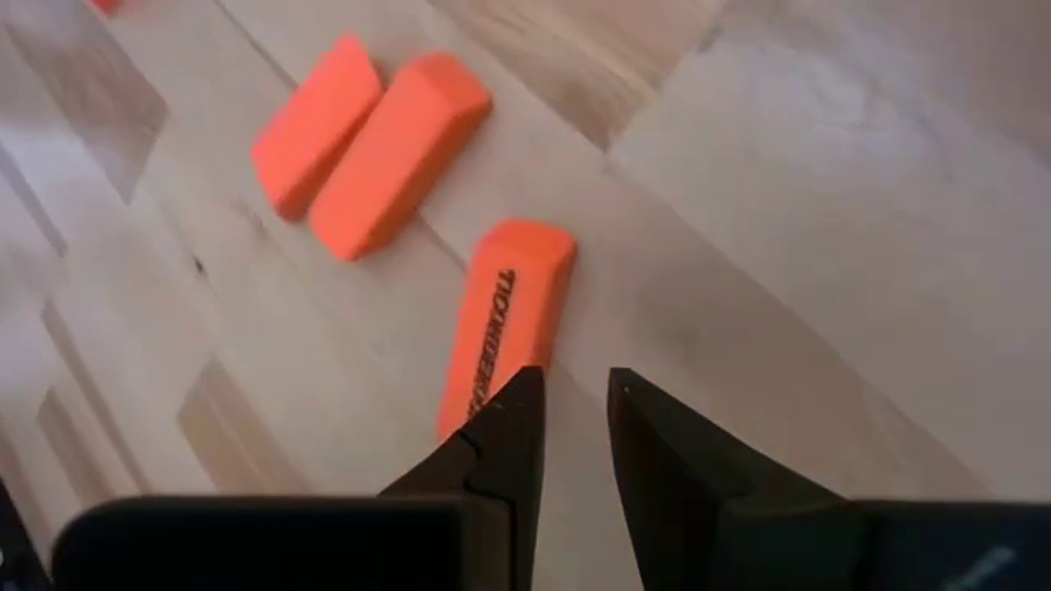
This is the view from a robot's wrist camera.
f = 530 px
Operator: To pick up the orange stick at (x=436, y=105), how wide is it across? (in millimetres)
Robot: 22
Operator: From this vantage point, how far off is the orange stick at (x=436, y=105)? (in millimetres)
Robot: 127
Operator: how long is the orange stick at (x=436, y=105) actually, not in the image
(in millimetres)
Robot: 59
